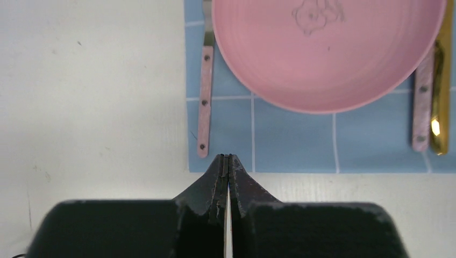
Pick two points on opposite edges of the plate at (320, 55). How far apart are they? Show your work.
Actual size ~ 17.5 cm
Opposite edges: (222, 56), (424, 56)
Apparent size = 424 - 222 = 202 px
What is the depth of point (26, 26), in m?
0.278
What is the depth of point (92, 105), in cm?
27.1
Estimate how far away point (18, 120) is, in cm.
28.4
